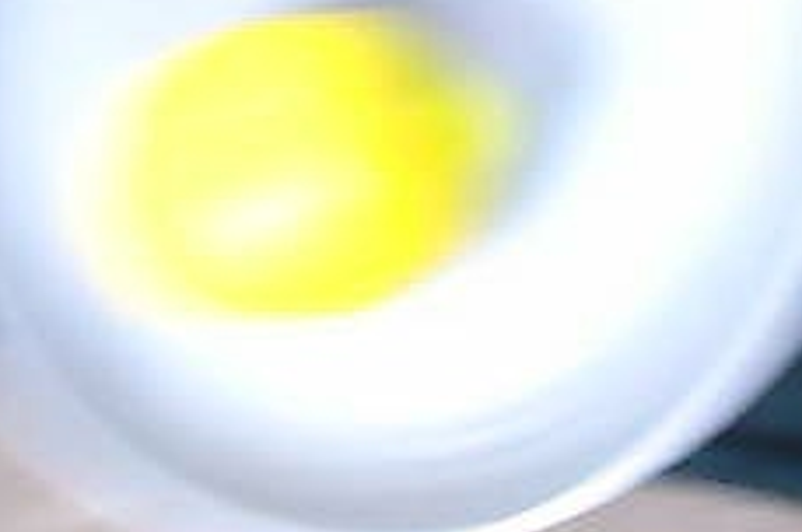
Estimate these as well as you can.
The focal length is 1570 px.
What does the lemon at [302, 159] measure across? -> Best guess: 5.0 centimetres.
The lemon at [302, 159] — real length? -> around 7.1 centimetres
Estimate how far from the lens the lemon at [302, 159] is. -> The lemon at [302, 159] sits about 25.8 centimetres away.
